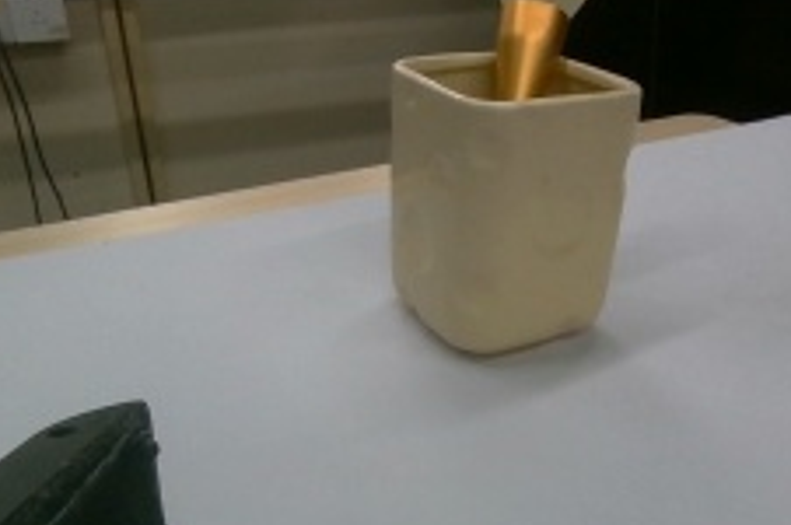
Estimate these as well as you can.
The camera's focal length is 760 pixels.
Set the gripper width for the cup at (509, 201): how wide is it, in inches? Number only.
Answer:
3.7
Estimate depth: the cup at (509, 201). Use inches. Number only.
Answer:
11.1
